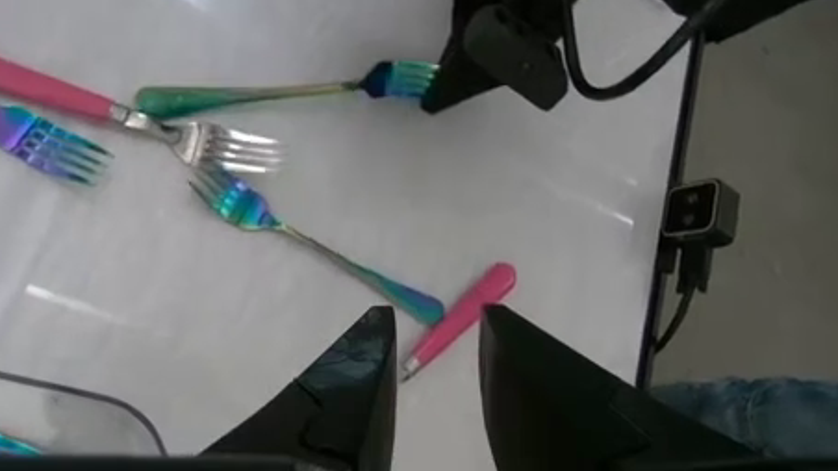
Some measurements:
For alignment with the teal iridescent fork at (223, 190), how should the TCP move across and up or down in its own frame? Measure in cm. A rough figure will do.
10 cm left / 4 cm down

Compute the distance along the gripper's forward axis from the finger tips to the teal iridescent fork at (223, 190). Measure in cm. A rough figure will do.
24 cm

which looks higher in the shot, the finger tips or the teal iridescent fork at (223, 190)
the teal iridescent fork at (223, 190)

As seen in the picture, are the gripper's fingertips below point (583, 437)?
no

